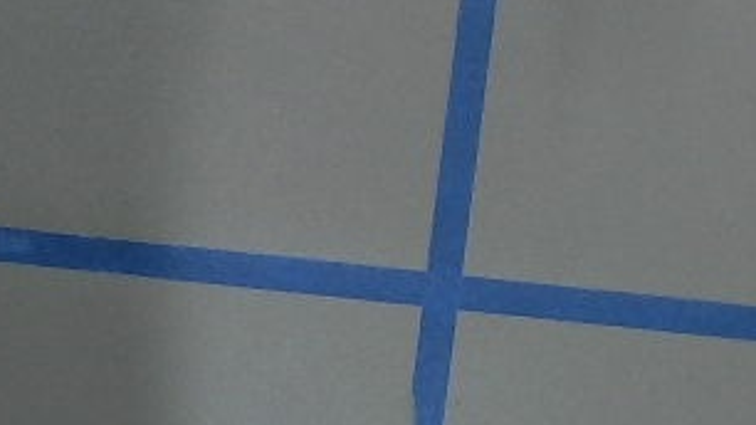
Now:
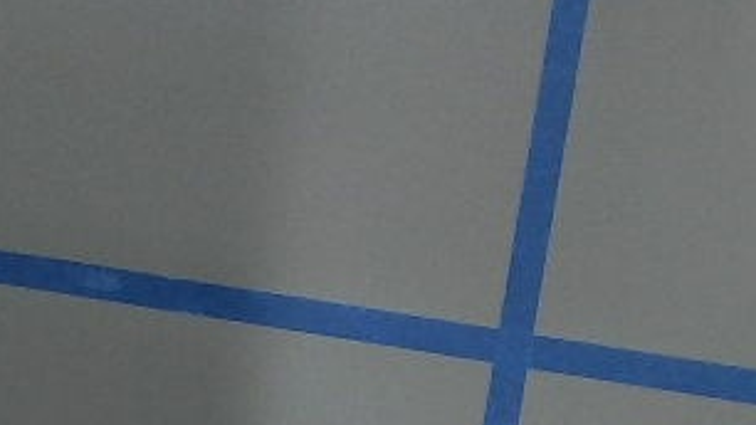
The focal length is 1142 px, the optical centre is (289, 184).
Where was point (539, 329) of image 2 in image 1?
[468, 270]
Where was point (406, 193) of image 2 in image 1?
[325, 137]
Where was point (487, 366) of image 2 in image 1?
[416, 310]
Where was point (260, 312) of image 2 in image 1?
[180, 267]
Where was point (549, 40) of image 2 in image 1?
out of view
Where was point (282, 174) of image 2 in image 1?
[195, 122]
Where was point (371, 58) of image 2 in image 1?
out of view
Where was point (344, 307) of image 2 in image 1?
[266, 258]
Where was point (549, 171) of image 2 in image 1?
[471, 107]
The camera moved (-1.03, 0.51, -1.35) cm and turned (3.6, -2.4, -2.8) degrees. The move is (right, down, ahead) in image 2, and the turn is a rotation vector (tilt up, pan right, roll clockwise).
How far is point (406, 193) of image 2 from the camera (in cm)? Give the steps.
In image 1: (325, 137)
Lens distortion: small
Corrected for the turn = (325, 137) rotated by (-3.6, 2.4, 2.8) degrees = (373, 212)
Parallax in x = 373 - 406 = -33 px
Pixels from centre = 373 - 289 = 84 px
Depth = (focal length × move right - pixels from centre × move ahead) / parallax = (1142 × (-1.03) - 84 × (-1.35)) / (-33) = (-1176.26 - (-113.4)) / (-33) = -1062.86 / (-33) = 32.2 cm
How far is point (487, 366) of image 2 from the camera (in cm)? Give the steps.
In image 1: (416, 310)
Lens distortion: small
Corrected for the turn = (416, 310) rotated by (-3.6, 2.4, 2.8) degrees = (458, 391)
Parallax in x = 458 - 487 = -29 px
Pixels from centre = 458 - 289 = 169 px
Depth = (focal length × move right - pixels from centre × move ahead) / parallax = (1142 × (-1.03) - 169 × (-1.35)) / (-29) = (-1176.26 - (-228.15)) / (-29) = -948.11 / (-29) = 32.7 cm
